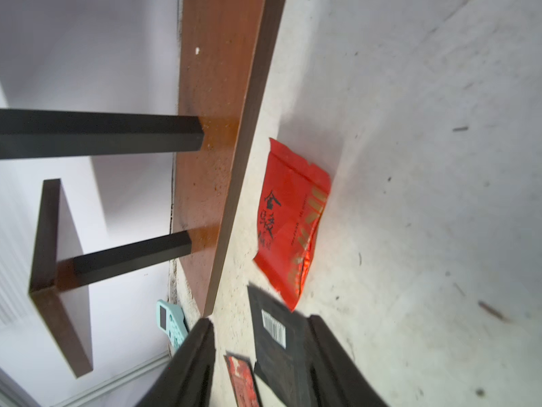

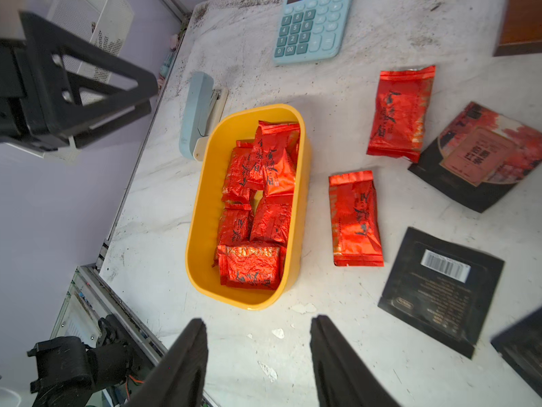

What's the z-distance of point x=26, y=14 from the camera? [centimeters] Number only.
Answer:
12.1
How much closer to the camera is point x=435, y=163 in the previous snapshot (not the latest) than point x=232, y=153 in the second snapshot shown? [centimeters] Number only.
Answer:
28.4
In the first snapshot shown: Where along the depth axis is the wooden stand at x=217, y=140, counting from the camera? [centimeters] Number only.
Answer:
20.9
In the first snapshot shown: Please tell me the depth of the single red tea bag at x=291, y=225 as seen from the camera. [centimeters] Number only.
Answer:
15.1
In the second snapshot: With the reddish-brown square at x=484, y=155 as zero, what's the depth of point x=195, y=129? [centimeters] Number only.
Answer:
16.6
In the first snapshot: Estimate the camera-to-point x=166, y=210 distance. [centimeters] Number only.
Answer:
44.3
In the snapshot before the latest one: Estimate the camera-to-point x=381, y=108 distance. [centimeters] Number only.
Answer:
10.8
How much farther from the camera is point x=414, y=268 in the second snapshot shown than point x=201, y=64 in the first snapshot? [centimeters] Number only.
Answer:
4.1
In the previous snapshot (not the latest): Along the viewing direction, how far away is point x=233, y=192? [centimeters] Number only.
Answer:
21.4
